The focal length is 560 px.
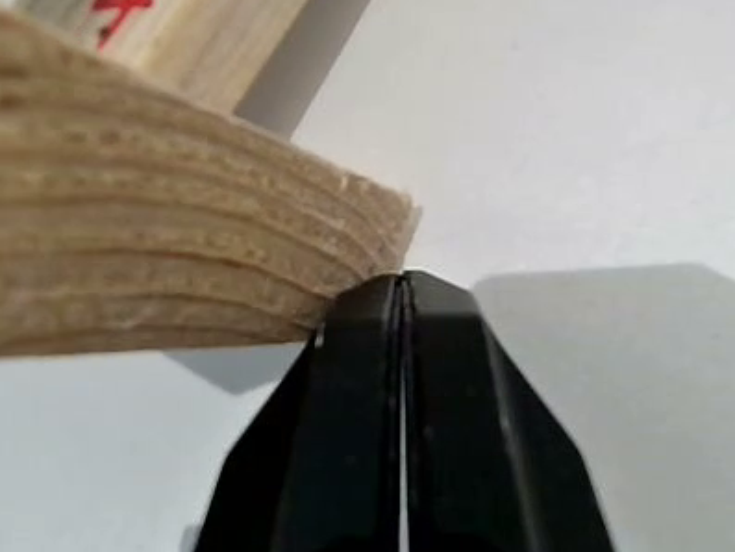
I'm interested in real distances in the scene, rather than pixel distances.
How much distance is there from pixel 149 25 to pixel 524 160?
0.260 ft

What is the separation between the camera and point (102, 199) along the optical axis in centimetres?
6.8

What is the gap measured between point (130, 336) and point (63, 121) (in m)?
0.027

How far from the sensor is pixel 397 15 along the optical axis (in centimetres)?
12.4

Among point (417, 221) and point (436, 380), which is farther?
point (417, 221)

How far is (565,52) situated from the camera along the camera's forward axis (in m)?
0.105

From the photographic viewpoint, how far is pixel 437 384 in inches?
2.62

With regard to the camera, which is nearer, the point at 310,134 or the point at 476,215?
the point at 476,215

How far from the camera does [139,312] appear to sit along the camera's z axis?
0.073m

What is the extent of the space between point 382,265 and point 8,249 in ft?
0.198

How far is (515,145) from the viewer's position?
0.346 feet

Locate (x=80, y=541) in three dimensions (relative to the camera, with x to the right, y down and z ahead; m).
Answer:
(-0.062, 0.058, 0.129)

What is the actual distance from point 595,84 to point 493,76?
20 millimetres

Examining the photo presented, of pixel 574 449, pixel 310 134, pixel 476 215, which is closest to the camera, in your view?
pixel 574 449

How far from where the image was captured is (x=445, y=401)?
65 mm

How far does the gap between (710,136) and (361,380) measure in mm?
73

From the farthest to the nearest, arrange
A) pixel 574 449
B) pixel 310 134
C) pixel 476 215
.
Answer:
1. pixel 310 134
2. pixel 476 215
3. pixel 574 449

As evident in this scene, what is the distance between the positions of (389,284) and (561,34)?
0.198 ft

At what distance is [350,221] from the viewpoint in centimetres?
9.9

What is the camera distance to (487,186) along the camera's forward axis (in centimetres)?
10.6

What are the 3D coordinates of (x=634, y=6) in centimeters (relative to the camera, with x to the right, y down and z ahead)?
(5.0, -5.1, 10.1)

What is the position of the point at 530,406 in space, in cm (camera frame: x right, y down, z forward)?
(1.9, 1.5, 6.6)
